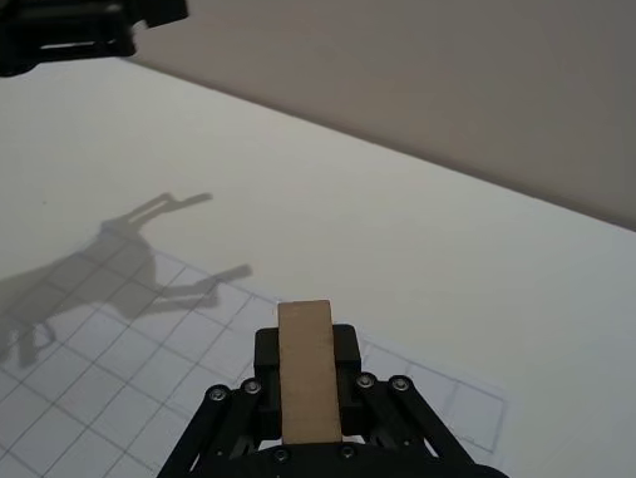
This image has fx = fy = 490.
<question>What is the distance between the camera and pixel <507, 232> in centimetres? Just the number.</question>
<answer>34.3</answer>
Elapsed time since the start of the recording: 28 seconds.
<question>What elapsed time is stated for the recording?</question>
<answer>28 seconds</answer>
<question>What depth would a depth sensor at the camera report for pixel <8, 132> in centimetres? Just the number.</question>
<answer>40.9</answer>
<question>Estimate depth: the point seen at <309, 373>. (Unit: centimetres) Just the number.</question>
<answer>14.8</answer>
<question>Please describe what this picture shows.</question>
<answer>A black robotic gripper holds a tan rectangular block above a white surface, on which a sheet with a grid and a shadow are visible, with another black mechanical part at the upper left.</answer>
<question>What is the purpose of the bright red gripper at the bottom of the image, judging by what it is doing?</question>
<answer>The gripper is black; it is holding a block.</answer>
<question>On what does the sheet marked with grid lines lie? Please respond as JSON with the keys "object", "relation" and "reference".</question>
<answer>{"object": "grid-lined sheet", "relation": "on", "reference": "white surface"}</answer>
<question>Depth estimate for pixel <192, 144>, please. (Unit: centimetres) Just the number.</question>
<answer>40.1</answer>
